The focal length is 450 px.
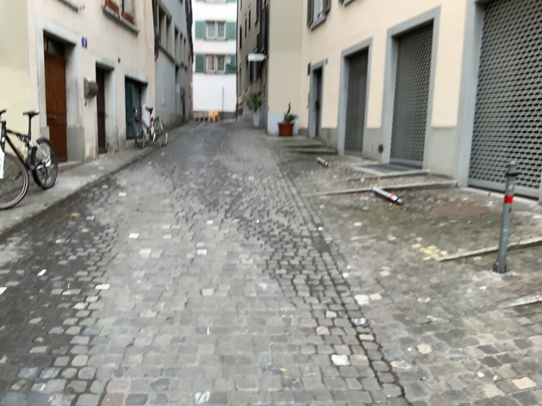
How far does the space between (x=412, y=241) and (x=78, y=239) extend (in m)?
3.10

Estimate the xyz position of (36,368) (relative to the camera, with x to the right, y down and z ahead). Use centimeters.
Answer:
(-115, 83, 228)

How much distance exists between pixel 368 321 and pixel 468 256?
1.41m

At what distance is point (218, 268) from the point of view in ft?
11.9

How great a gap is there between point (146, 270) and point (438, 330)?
2.13 meters

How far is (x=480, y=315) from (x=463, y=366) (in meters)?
0.61

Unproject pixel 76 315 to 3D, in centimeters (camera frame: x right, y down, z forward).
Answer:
(-117, 69, 281)

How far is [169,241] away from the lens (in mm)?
4188

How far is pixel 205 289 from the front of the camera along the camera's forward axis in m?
3.23

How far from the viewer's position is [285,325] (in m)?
2.79

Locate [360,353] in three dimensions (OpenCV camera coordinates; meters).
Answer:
(0.52, 0.84, 2.53)

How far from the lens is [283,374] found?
7.60 ft

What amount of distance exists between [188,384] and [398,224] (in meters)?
3.18

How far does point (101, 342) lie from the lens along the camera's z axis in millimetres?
2518

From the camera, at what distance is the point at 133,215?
16.4 feet

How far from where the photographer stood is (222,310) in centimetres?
294

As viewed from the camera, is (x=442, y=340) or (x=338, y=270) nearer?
(x=442, y=340)

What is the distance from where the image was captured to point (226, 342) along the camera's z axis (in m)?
2.57

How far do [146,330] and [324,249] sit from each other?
6.39ft
